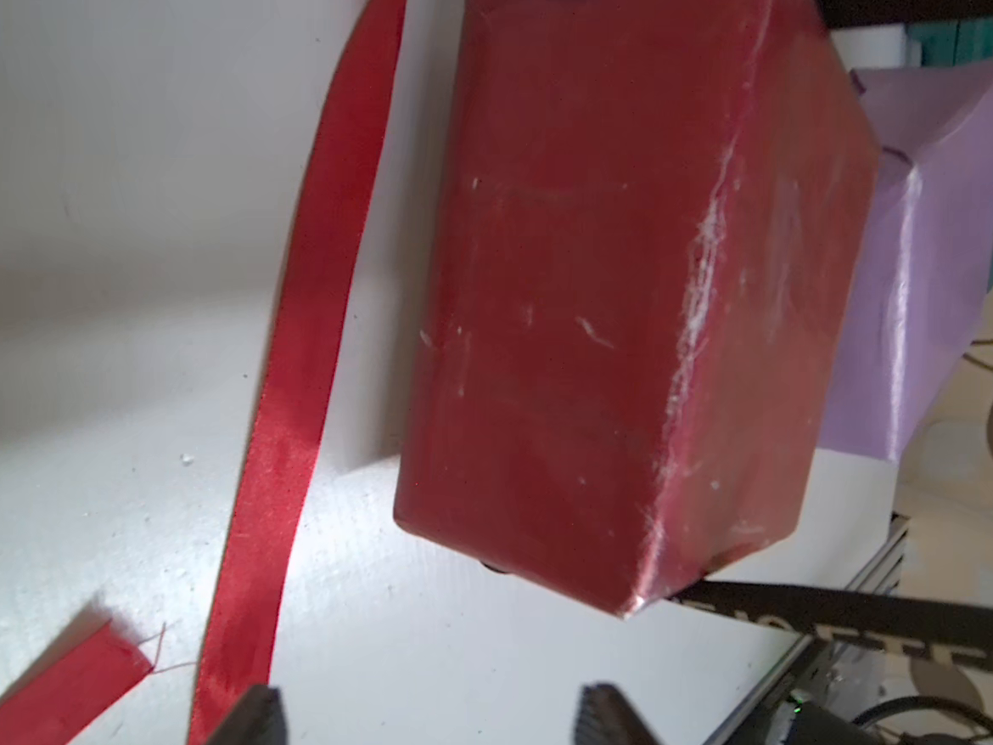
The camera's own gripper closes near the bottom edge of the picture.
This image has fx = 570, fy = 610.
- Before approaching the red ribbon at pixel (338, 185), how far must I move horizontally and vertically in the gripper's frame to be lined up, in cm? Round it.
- left: 3cm, up: 7cm
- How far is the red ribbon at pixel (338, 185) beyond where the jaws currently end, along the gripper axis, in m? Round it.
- around 0.10m
